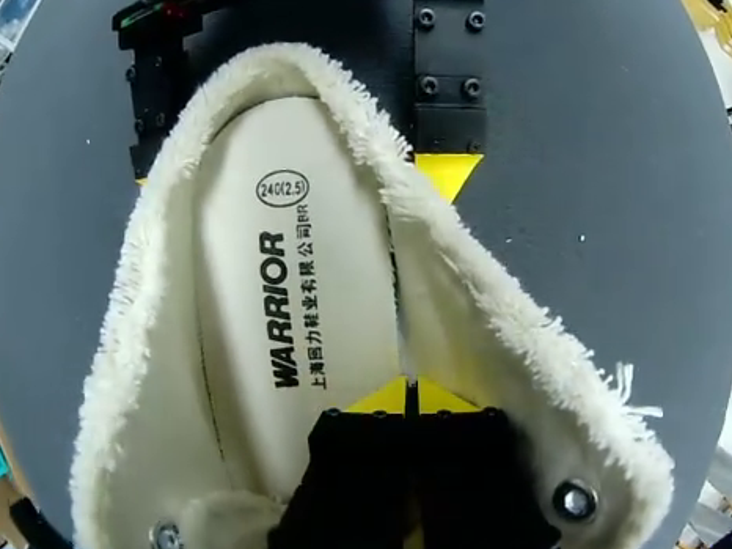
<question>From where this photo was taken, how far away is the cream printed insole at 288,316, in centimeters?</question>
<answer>~9.7 centimeters</answer>
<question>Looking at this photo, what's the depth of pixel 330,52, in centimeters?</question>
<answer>~11.7 centimeters</answer>
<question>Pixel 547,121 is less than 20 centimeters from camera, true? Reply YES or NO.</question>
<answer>YES</answer>
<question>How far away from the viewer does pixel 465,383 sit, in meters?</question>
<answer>~0.087 meters</answer>
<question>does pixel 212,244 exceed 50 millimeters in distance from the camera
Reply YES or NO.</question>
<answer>YES</answer>
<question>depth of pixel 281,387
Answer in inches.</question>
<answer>~3.9 inches</answer>
